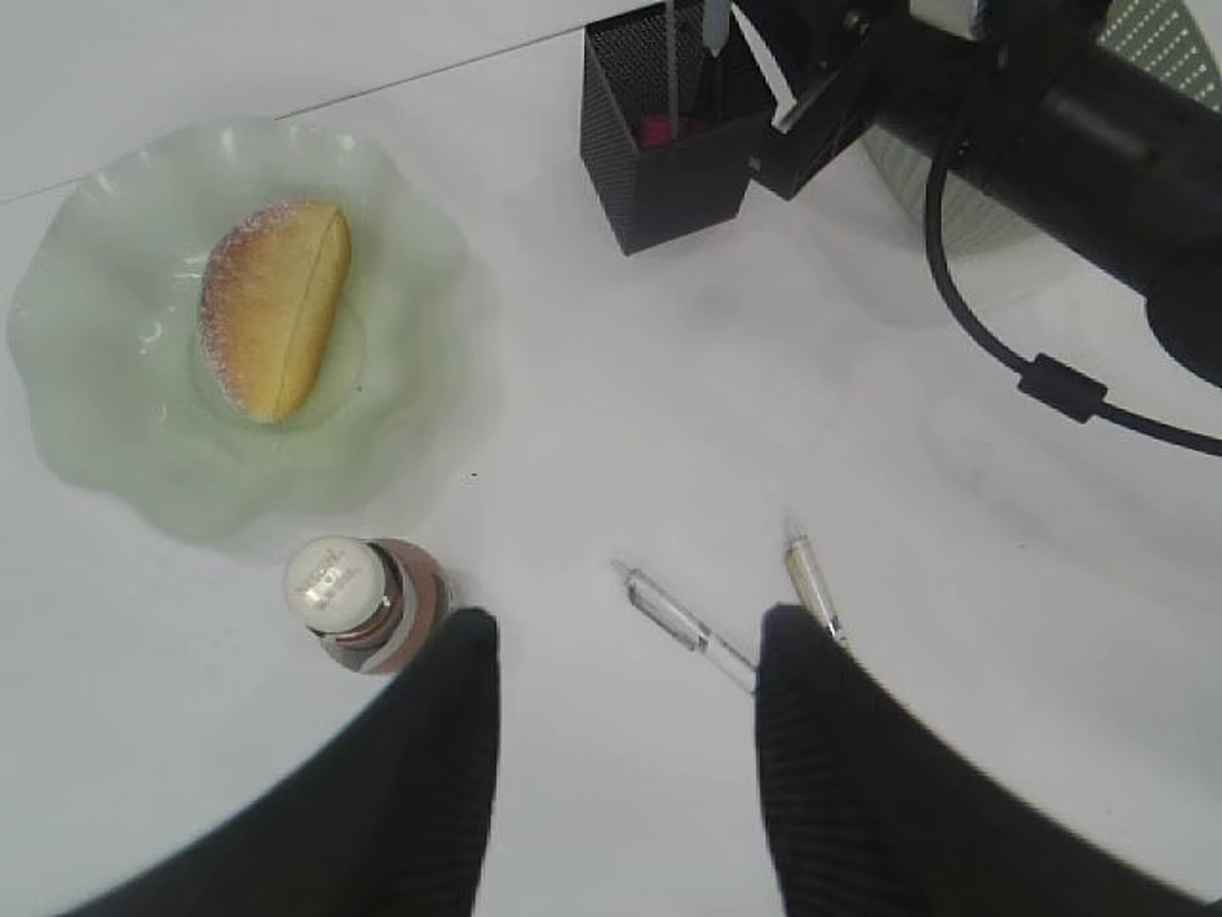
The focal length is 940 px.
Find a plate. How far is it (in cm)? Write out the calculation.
Location: (134, 421)
Edges: (199, 127), (283, 508)
Span in pixels = sqrt((283 - 199)**2 + (508 - 127)**2) = 390 px
True span ~ 20.1 cm
Depth = focal length * true span / span in pixels = 940 * 20.1 / 390 = 48.4 cm
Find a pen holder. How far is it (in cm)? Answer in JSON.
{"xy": [663, 190], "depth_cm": 47.4}
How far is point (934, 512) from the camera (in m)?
0.504
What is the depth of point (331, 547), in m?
0.320
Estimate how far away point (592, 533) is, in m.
0.492
